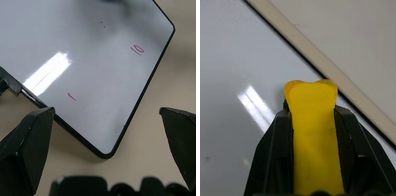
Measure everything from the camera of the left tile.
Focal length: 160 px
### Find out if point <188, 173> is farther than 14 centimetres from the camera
nope

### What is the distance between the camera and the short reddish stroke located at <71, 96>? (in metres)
about 0.155 metres

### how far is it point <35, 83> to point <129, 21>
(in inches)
about 6.7 inches

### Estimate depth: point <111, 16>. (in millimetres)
about 217 millimetres

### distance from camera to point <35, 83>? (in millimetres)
about 141 millimetres

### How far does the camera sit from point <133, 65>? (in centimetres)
about 21.3 centimetres

